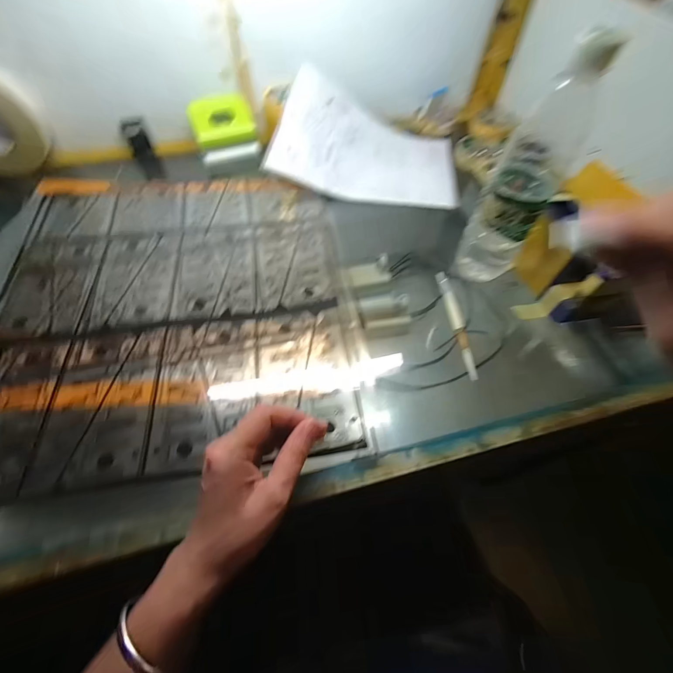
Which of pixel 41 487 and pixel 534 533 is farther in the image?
pixel 534 533

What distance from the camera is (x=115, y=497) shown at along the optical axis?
26.3 cm

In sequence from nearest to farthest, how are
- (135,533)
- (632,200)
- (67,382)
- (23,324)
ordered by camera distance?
(632,200), (135,533), (67,382), (23,324)

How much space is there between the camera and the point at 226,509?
0.661 ft

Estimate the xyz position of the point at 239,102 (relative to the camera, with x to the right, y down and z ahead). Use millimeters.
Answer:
(-161, -388, 527)

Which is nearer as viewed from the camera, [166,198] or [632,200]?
[632,200]

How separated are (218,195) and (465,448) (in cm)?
48.8

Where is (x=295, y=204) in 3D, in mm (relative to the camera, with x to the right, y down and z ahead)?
(-63, -202, 487)

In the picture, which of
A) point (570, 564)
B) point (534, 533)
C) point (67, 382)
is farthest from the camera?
point (534, 533)

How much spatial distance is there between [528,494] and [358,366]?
43.87 inches

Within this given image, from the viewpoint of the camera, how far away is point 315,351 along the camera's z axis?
0.34 meters

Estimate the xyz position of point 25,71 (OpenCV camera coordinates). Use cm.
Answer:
(-45.5, -38.7, 46.6)

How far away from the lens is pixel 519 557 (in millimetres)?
1072

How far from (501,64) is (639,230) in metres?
0.72

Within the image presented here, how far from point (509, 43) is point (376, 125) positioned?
308mm

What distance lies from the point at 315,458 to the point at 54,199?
1.826 ft

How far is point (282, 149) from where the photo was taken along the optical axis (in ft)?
1.62

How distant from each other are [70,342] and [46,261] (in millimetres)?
149

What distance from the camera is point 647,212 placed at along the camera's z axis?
13.9 cm

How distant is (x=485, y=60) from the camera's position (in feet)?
2.10

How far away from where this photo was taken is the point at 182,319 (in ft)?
1.19

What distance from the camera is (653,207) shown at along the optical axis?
5.49 inches

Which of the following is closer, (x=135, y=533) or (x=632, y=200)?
(x=632, y=200)
